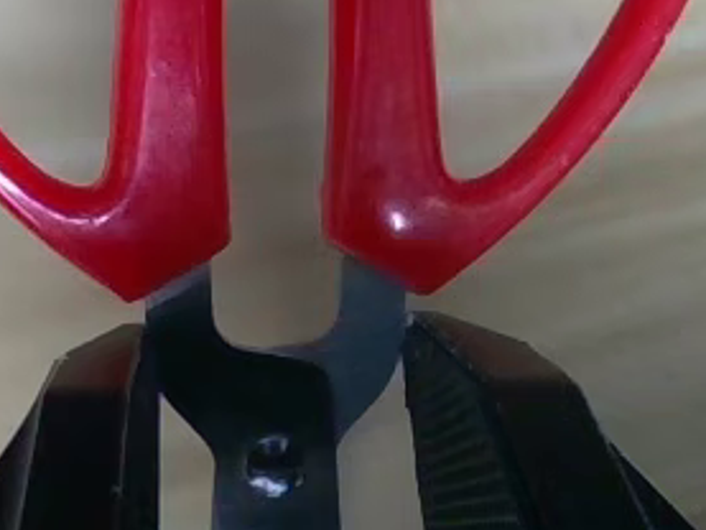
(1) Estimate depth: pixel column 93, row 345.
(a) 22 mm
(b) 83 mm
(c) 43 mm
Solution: b
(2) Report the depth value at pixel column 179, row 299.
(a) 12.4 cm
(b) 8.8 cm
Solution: b
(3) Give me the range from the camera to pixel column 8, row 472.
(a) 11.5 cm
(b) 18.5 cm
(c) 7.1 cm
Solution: c
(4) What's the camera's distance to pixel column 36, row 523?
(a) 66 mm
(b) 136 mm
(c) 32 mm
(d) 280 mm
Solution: a
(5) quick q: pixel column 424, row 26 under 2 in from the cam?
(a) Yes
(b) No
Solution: b
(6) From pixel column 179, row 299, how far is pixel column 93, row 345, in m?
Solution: 0.009 m
